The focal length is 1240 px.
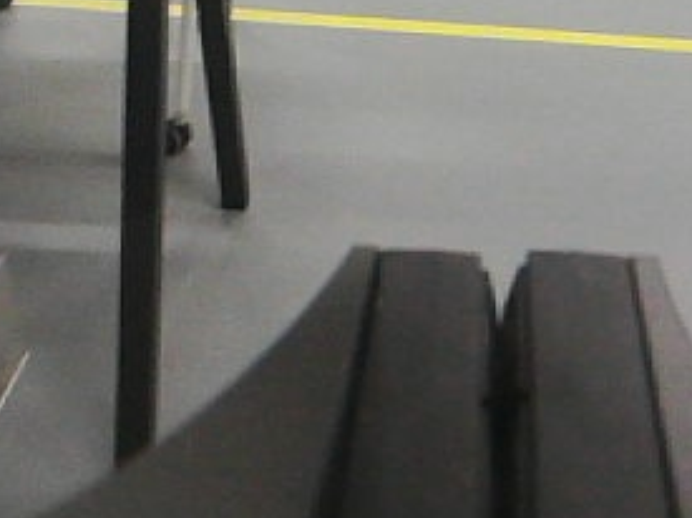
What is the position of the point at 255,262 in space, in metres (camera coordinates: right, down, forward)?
(-0.123, 0.004, 1.740)

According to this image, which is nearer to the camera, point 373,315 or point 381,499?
point 381,499

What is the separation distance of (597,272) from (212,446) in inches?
1.64

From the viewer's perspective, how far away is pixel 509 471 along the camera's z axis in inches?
3.54

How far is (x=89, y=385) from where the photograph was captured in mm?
1539

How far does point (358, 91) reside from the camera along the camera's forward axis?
216.7 cm

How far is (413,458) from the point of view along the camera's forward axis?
91 millimetres

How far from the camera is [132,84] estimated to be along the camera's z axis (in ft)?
4.140

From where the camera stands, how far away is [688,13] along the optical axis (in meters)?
2.460

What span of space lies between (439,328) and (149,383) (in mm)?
1317

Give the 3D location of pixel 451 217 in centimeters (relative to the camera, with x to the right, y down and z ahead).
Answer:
(15.3, -5.9, 182.5)

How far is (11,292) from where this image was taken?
1.116m

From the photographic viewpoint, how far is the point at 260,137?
203.8 cm

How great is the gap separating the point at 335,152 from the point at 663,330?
6.202 feet

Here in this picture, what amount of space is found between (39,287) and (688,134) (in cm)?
104.7

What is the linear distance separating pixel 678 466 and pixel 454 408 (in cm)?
1.7

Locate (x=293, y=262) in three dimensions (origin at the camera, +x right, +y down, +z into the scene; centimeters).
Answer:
(-7.2, 0.4, 173.9)

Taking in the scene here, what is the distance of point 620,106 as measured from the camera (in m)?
2.119

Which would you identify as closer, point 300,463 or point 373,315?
point 300,463
